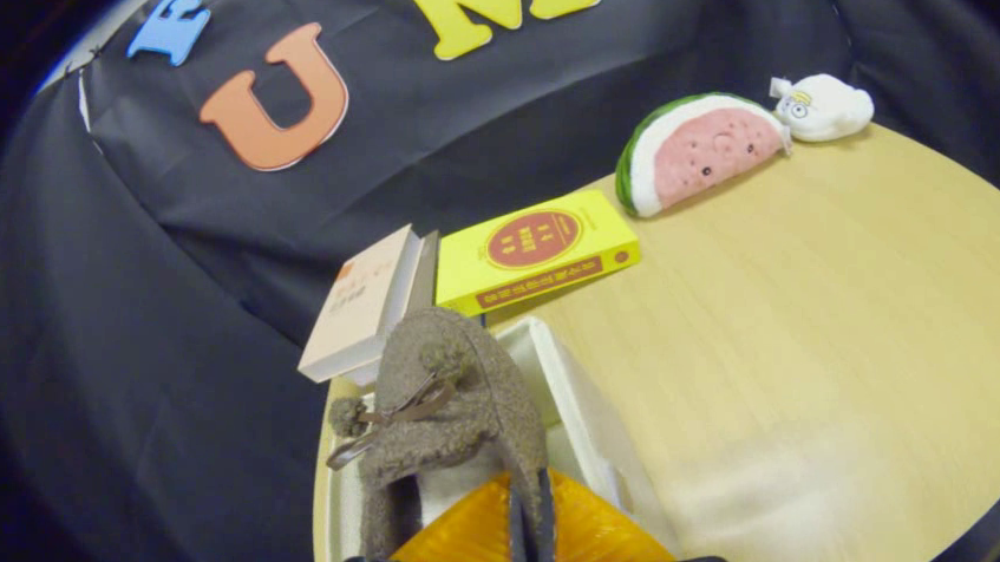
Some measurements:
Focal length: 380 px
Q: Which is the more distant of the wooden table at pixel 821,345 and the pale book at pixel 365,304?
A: The pale book, I'd say.
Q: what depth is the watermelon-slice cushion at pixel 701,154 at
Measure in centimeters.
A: Somewhere near 46.1cm.
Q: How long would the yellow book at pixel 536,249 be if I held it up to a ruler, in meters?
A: Approximately 0.270m.
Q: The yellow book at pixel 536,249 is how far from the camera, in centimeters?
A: Its depth is about 48.9cm.
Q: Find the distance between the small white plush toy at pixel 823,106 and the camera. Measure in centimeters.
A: About 41.4cm from the camera.
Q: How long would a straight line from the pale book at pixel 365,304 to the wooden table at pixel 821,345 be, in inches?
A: Roughly 21.5in in a straight line.
